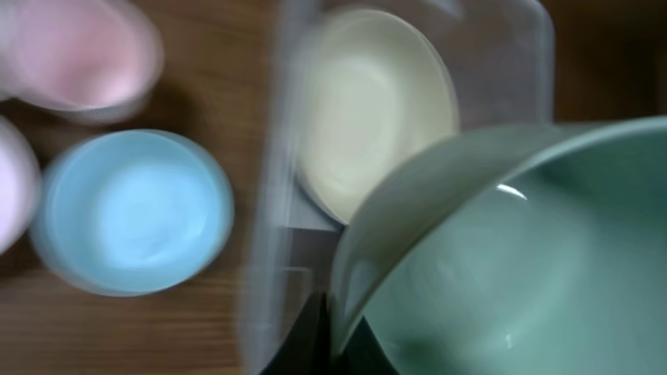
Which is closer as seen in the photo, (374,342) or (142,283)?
(374,342)

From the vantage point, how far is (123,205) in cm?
27.8

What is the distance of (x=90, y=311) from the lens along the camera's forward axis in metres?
0.263

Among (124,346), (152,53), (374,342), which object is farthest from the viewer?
(152,53)

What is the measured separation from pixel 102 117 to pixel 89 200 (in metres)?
0.070

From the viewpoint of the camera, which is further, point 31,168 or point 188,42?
point 188,42

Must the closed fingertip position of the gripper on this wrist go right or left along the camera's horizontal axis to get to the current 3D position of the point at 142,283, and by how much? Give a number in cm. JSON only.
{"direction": "left", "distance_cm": 14.2}

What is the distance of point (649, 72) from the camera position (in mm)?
702

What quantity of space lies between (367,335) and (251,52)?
333mm

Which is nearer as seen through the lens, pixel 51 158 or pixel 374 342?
pixel 374 342

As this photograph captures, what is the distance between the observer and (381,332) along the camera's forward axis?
0.132 metres

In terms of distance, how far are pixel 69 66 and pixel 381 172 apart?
28.1 centimetres

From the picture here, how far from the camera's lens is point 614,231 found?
124 millimetres

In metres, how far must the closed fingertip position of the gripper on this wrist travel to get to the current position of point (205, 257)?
0.193

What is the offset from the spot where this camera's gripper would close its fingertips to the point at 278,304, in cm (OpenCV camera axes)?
(-5.4, 8.0, 23.5)

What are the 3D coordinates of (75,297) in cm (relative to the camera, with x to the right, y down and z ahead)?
(-20.1, 8.5, 25.9)

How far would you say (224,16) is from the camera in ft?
1.089

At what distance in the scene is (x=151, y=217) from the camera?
287mm

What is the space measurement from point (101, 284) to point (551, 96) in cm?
66.2

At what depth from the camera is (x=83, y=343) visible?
25.9cm

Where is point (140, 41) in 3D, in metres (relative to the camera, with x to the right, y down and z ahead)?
(-0.128, -0.097, 0.220)

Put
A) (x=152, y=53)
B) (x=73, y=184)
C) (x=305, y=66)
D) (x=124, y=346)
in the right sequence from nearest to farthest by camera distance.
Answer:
(x=73, y=184) → (x=124, y=346) → (x=152, y=53) → (x=305, y=66)

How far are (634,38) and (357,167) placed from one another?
72.9cm

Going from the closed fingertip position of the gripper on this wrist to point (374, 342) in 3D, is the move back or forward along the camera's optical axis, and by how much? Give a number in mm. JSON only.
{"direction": "back", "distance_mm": 29}

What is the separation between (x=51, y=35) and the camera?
0.726 ft

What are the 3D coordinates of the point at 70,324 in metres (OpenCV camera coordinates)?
(-0.203, 0.105, 0.257)

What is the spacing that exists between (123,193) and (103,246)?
4.5 centimetres
